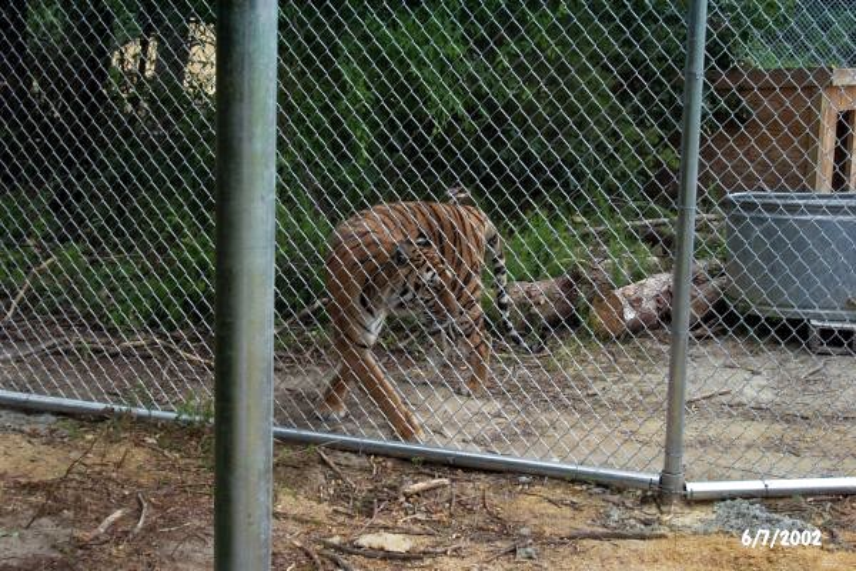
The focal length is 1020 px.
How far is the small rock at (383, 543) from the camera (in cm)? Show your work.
Opposite edges: (356, 538), (414, 545)
Actual size: about 20.7 cm
Size in the image = sqrt((414 - 356)^2 + (545 - 538)^2) = 58 px
Distance = focal length * actual size / size in the image = 1020 * 20.7 / 58 = 364.0 cm
